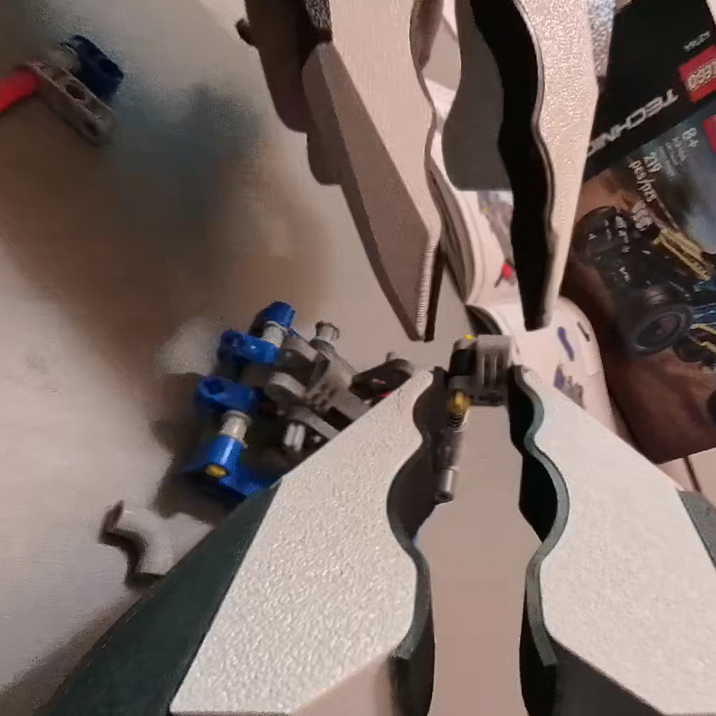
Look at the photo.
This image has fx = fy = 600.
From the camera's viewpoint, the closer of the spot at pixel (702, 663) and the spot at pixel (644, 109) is the spot at pixel (702, 663).
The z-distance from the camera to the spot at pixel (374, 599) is 7.4 cm.
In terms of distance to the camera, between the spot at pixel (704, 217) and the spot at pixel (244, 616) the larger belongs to the spot at pixel (704, 217).
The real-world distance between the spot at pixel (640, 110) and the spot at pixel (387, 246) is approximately 26.6 cm.
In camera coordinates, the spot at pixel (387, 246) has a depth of 14.4 cm.
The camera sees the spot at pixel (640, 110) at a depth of 33.0 cm.
